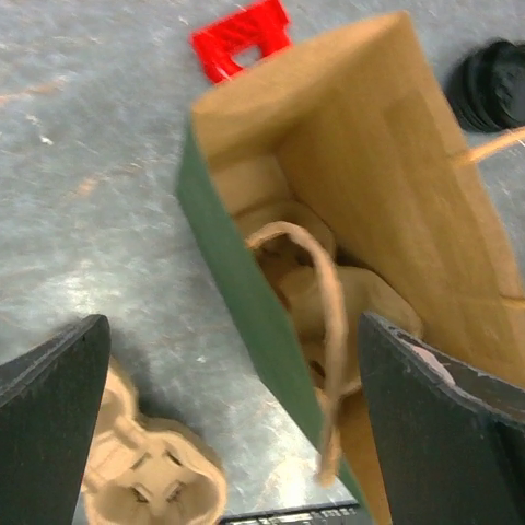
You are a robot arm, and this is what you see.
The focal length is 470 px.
Operator: How far is the carrier near (311, 298) from my fingertips?
Robot: 23.9 cm.
